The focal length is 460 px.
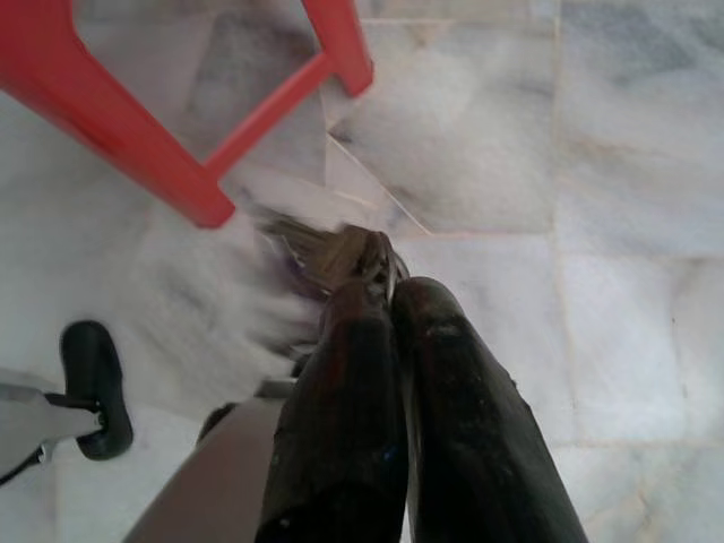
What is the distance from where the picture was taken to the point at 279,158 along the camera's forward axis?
2.188ft

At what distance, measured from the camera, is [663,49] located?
0.656 metres

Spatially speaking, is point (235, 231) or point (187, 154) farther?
point (235, 231)

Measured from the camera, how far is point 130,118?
1.284 feet

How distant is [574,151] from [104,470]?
0.817m

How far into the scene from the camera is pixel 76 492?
0.656m

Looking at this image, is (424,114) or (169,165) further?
(424,114)

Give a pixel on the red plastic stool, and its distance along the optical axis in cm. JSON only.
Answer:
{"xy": [125, 125], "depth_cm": 39.2}

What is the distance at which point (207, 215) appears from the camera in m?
0.616

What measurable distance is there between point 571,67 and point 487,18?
14.3 cm

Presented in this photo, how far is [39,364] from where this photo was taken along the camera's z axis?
66.7 cm

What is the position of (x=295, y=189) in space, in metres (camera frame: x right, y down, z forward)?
(-0.094, -0.115, 0.664)

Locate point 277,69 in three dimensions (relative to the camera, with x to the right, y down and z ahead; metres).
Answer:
(-0.123, -0.295, 0.675)

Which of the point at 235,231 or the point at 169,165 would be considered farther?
the point at 235,231

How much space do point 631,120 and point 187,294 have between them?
69.1cm

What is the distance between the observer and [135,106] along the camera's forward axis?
1.286 feet

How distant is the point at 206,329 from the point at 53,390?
242 millimetres

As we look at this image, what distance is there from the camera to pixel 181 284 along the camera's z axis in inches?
26.14
